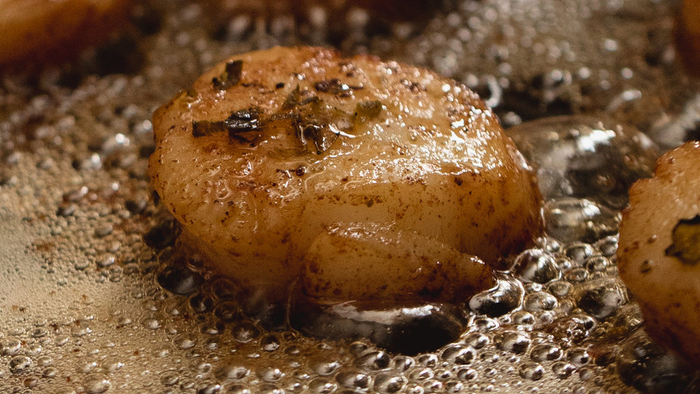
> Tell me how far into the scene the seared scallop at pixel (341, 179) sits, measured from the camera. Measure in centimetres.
40.5 centimetres
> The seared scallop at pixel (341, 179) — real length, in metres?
0.043 metres
